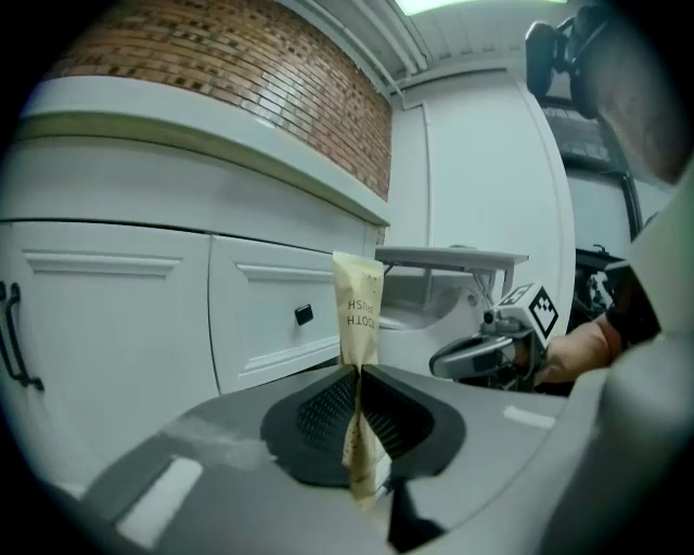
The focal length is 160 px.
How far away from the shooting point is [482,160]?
2.848 ft

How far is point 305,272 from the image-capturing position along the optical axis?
0.267m

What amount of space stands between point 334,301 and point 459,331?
1.772ft

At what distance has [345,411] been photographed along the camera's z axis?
0.299 ft

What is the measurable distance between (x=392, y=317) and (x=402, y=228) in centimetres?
79.8

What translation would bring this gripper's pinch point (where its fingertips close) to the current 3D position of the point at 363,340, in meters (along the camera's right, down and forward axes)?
(0.002, -0.009, 0.006)

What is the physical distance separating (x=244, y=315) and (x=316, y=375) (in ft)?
0.539

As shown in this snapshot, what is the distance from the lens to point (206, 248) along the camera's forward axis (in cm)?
15.5

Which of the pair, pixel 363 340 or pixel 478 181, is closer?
pixel 363 340

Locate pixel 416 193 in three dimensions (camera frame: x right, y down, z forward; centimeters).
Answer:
(53.3, -69.3, 116.5)

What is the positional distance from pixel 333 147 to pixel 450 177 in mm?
889

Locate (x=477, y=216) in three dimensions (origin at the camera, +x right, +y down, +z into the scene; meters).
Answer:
(0.884, -0.445, 0.926)

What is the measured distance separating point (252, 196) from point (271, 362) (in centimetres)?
24.9

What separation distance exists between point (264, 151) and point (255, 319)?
0.221 m

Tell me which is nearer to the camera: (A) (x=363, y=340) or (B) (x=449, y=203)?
(A) (x=363, y=340)

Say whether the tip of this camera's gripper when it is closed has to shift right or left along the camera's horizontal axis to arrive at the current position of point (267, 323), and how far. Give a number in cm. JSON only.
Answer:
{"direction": "left", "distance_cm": 13.3}

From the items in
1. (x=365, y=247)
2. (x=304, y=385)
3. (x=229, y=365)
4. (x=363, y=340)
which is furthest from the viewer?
(x=365, y=247)

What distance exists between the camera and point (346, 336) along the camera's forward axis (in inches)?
4.58

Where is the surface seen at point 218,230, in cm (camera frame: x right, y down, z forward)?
(-16.0, -6.1, 16.4)

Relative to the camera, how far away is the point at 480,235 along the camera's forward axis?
3.020 feet

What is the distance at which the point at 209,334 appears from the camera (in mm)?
165

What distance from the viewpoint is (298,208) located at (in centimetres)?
24.4

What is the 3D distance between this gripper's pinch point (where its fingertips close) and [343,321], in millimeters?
28

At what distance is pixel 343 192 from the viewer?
0.259 metres

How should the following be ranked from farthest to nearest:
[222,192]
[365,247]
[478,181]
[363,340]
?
[478,181]
[365,247]
[222,192]
[363,340]

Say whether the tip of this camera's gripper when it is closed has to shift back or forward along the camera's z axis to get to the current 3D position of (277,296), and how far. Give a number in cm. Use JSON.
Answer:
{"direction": "forward", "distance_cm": 12.6}
